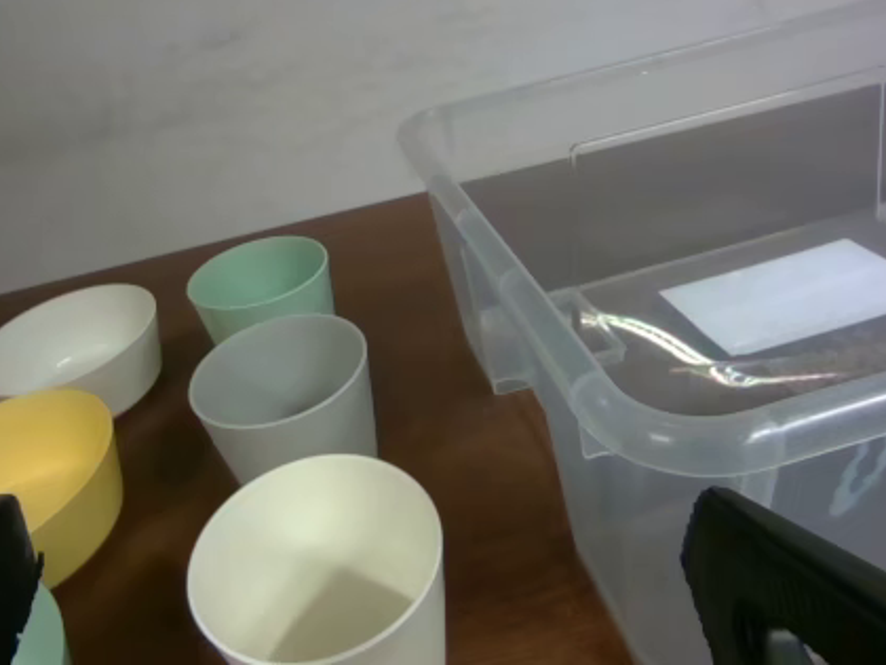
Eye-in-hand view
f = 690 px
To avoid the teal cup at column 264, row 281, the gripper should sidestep right.
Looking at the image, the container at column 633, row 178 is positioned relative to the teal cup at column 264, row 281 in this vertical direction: up.
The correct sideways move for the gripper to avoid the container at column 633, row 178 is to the left.
